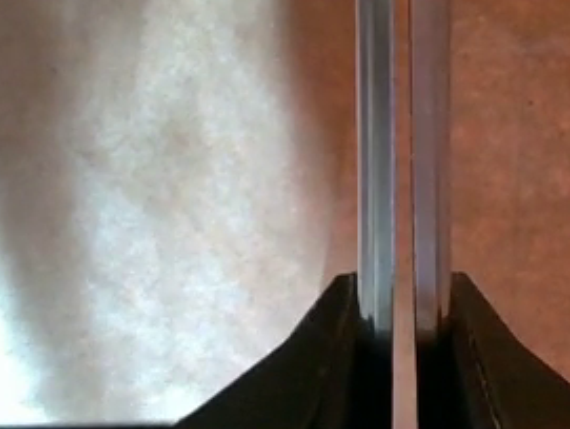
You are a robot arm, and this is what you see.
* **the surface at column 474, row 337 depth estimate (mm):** 108
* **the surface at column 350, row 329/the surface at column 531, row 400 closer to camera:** surface at column 531, row 400
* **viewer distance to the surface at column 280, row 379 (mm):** 96
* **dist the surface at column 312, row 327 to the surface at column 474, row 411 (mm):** 32
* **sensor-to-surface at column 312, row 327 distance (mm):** 115
